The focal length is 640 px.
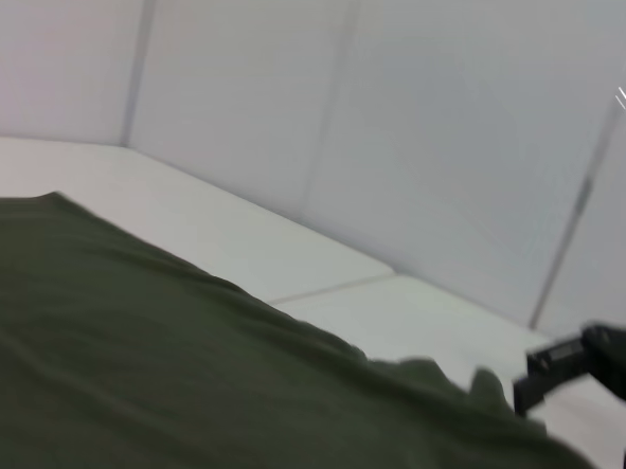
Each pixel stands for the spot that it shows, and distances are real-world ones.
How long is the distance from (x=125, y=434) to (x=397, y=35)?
0.675m

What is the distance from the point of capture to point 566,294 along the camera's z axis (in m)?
0.796

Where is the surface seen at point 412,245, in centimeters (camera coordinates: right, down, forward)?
(13.7, 1.5, 88.8)

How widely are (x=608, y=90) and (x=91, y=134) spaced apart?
2.517ft

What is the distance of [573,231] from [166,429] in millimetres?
585

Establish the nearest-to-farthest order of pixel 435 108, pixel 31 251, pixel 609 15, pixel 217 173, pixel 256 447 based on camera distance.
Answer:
pixel 256 447, pixel 31 251, pixel 609 15, pixel 435 108, pixel 217 173

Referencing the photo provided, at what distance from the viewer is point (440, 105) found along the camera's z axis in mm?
853

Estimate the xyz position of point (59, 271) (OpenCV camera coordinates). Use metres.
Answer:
(-0.209, 0.031, 0.534)

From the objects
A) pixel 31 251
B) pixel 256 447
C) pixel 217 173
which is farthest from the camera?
pixel 217 173

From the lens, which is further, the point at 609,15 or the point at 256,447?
the point at 609,15

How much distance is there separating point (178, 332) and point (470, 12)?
57.1 cm

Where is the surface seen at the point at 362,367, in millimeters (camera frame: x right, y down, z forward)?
(40, 107, 513)

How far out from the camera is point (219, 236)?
0.793m

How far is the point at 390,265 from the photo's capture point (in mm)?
906

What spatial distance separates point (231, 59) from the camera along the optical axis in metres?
1.005

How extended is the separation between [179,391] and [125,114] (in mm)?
783

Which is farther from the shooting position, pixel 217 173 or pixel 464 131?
pixel 217 173

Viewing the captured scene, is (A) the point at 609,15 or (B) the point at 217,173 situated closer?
(A) the point at 609,15

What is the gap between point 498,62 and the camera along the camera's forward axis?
81.2 cm

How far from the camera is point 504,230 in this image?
82.6cm

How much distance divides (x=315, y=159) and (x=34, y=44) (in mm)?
434

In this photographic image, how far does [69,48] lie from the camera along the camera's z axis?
98.2cm

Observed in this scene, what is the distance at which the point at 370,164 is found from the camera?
2.985ft
